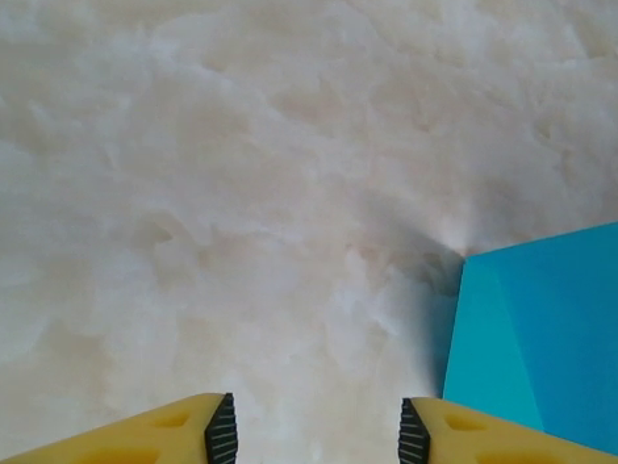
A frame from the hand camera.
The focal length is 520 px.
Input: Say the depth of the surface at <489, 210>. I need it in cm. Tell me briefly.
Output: From the viewpoint of this photo, the surface at <489, 210> is 27.6cm away.
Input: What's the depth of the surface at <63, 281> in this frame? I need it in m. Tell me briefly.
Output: The camera is separated from the surface at <63, 281> by 0.192m.
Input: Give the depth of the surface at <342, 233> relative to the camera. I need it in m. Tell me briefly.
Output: Looking through the camera, the surface at <342, 233> is about 0.240m away.
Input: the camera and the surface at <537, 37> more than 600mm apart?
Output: No.
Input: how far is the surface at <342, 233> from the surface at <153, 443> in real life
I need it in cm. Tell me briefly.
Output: The Euclidean distance from the surface at <153, 443> to the surface at <342, 233> measures 17.4cm.
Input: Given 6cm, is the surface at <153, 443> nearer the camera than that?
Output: No.
